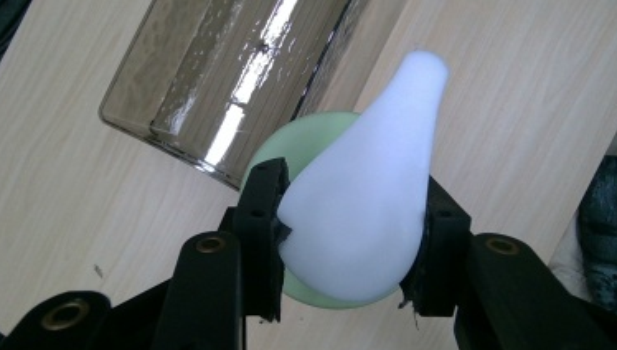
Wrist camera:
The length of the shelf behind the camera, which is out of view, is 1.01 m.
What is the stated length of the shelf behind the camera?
1.01 m
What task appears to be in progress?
Moving a gripped object
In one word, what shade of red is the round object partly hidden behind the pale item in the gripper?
Green
How far does the bin seen at (226, 63) lie from the point of view of this shot? [centimeters] Just the number.
36
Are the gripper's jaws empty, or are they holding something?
The jaws are holding a smooth, pale object.
Is point (256, 220) farther from the camera than point (571, 61), or is it the other way around?
point (571, 61)
